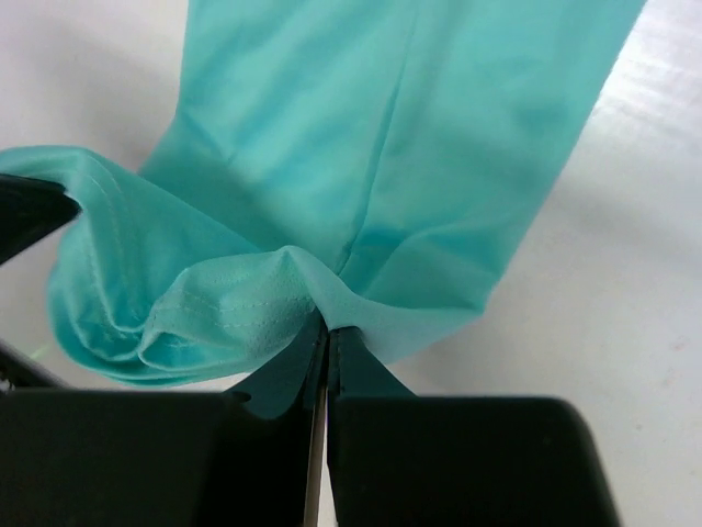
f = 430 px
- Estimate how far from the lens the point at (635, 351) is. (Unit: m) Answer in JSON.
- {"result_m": 0.222}
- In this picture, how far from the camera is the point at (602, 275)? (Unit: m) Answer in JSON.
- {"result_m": 0.215}
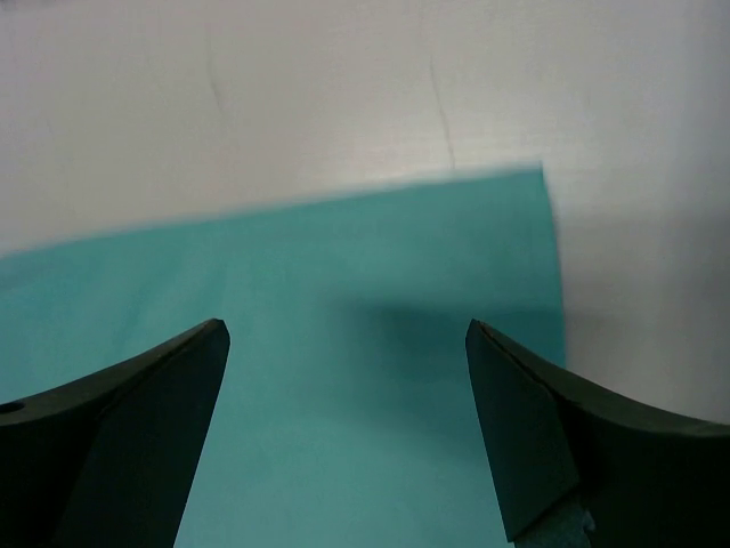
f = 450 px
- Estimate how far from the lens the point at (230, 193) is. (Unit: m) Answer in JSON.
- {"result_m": 0.253}
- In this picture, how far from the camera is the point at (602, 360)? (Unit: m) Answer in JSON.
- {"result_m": 0.207}
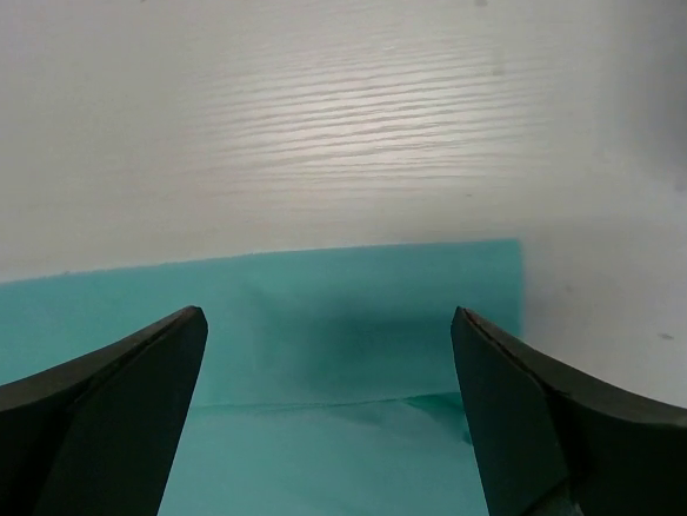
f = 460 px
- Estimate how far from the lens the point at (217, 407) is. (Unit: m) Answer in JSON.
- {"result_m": 0.268}
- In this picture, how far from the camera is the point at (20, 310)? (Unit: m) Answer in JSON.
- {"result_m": 0.279}
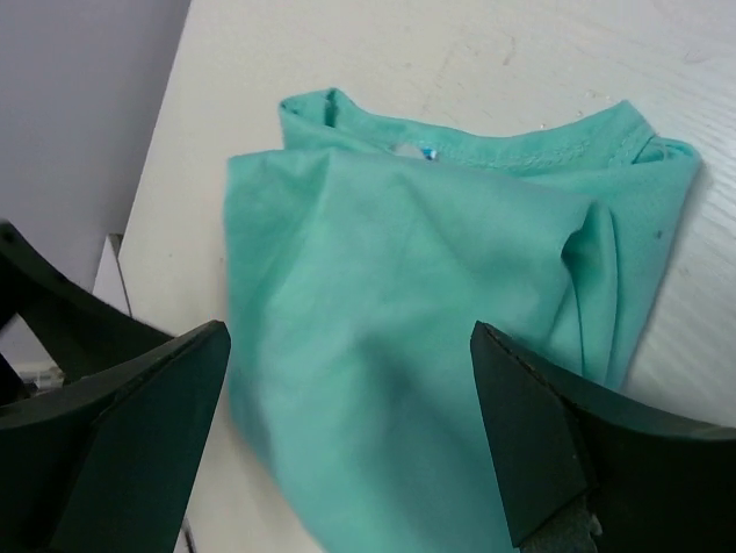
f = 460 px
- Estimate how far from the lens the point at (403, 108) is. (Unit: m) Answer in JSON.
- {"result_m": 0.234}
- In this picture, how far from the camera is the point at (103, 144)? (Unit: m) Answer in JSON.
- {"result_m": 0.568}
